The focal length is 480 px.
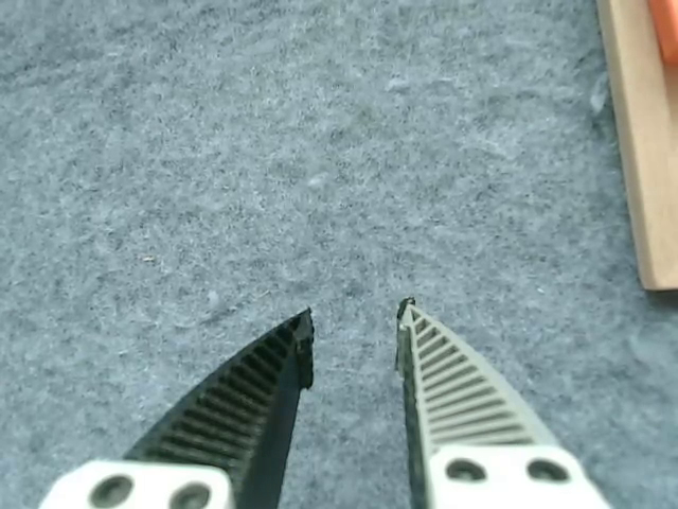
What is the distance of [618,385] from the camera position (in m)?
0.13

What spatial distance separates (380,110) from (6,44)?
0.14 m

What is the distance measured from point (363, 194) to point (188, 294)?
0.217ft

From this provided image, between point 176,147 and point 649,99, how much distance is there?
14.0 cm

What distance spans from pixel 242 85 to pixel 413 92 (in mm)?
56

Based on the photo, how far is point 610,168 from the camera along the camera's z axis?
133mm

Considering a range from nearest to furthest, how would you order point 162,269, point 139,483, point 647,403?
point 139,483
point 647,403
point 162,269

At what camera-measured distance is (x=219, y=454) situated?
8.3 cm

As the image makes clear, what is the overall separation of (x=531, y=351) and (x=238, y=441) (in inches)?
3.43

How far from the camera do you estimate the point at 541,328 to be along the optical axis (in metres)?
0.13

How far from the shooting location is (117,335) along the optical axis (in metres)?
0.16

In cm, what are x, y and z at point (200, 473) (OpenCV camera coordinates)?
(-2.1, 3.3, 7.3)

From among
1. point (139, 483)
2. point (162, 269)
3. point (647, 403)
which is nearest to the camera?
point (139, 483)

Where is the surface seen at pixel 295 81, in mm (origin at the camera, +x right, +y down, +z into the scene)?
(-14, -56, 153)

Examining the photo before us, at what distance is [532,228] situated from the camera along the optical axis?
136 mm

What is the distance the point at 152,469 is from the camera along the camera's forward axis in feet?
0.24

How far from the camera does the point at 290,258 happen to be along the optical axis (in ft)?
0.49

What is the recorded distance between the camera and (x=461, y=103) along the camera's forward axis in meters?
0.14

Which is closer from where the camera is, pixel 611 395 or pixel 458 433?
pixel 458 433

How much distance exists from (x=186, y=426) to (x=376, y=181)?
3.50 inches

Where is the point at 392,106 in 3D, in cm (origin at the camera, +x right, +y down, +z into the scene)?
(1.7, -4.6, 14.6)

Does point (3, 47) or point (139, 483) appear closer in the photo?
point (139, 483)

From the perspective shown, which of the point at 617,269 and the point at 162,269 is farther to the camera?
the point at 162,269
